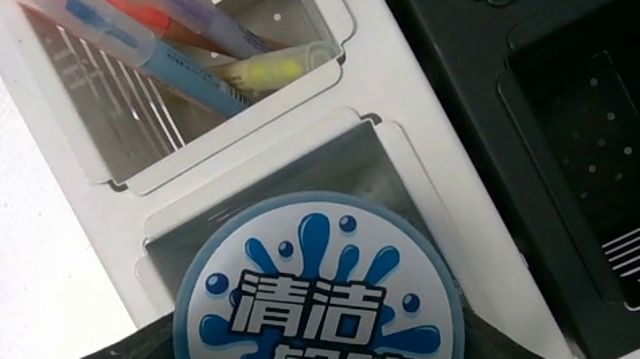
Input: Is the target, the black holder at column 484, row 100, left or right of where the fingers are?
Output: right
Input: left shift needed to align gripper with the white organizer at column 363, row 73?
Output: no
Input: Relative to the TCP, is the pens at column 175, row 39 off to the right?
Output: no
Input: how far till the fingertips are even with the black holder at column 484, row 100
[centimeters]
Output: 3.6
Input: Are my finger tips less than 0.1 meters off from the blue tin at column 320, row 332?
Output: yes
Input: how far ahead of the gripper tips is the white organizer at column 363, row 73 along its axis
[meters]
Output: 0.044
